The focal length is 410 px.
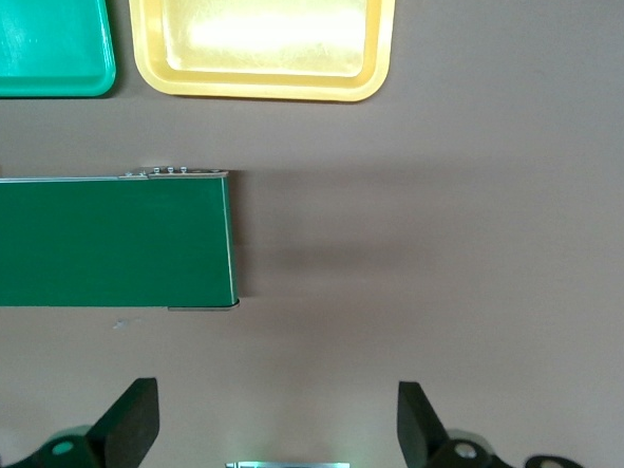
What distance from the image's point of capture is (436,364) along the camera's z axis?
572 mm

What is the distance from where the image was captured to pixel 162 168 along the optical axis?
1.602 feet

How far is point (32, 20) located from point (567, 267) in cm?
69.1

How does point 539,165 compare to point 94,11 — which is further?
point 539,165

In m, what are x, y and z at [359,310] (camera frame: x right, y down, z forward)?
(0.063, 0.102, 0.546)

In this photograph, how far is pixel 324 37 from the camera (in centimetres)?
44.1

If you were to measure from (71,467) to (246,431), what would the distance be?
581 millimetres

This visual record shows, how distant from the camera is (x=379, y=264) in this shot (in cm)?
52.4

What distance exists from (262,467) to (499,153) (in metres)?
0.580

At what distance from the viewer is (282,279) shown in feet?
1.752

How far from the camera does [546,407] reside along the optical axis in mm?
591

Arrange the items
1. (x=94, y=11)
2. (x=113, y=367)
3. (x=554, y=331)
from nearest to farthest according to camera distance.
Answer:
(x=94, y=11) < (x=554, y=331) < (x=113, y=367)

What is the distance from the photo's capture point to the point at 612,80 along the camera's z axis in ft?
1.468

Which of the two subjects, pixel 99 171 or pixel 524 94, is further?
pixel 99 171

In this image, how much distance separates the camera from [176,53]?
45.0 cm

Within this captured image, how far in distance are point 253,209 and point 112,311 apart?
0.825 ft

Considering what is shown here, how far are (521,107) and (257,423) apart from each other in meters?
0.557

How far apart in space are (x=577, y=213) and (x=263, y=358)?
447 millimetres

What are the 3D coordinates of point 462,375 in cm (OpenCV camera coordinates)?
(21.5, 20.2, 57.6)

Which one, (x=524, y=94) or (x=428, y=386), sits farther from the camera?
(x=428, y=386)

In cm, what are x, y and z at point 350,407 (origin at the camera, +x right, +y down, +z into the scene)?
(5.6, 25.7, 60.0)

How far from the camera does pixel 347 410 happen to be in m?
0.602

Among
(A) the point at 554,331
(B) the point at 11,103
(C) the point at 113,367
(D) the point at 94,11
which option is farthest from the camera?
(C) the point at 113,367
